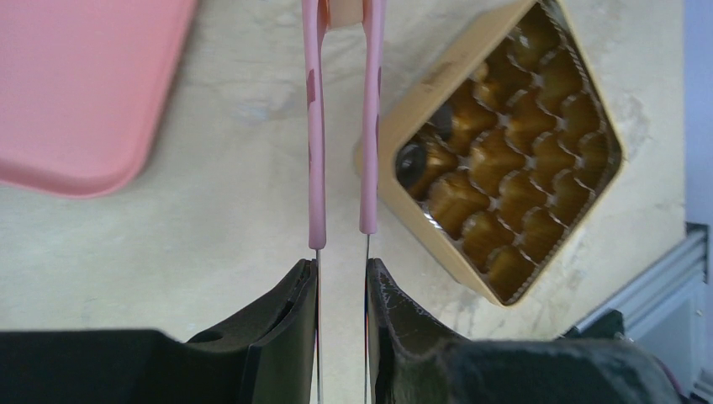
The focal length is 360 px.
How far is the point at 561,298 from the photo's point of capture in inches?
16.34

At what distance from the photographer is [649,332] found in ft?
1.655

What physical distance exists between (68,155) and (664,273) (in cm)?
66.8

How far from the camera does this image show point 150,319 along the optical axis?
23.6cm

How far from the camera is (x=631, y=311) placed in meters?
0.478

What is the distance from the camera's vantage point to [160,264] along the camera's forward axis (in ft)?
0.764

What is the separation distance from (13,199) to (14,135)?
0.116 feet

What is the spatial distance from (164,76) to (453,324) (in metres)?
0.314

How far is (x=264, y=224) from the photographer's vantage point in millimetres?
256

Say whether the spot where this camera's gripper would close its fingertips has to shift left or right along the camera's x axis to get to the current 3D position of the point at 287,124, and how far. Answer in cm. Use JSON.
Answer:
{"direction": "left", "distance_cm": 4.4}

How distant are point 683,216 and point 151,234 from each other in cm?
63.8

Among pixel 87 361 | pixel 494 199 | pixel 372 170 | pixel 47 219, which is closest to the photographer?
pixel 87 361

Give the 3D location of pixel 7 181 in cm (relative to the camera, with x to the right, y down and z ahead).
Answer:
(-18.3, -1.2, 18.5)

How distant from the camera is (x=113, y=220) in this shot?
217 millimetres

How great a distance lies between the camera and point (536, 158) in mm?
284

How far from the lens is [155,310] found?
23.7cm

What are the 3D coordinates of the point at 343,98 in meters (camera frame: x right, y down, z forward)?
(-0.013, -0.077, 0.261)

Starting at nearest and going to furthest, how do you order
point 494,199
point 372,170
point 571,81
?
point 372,170 < point 494,199 < point 571,81

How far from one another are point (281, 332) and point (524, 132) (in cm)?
26.4

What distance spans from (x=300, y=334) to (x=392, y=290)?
0.032 metres

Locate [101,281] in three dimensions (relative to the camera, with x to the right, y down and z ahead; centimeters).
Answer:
(-16.1, 4.7, 22.0)

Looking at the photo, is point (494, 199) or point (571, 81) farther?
point (571, 81)

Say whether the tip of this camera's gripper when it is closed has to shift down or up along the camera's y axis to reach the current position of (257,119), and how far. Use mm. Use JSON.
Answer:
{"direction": "up", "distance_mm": 82}

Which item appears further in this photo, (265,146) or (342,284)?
(342,284)

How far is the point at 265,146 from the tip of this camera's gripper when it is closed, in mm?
130

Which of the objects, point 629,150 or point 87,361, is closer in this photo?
point 87,361

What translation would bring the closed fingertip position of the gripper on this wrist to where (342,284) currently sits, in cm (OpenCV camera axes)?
(-0.8, 3.9, 14.4)
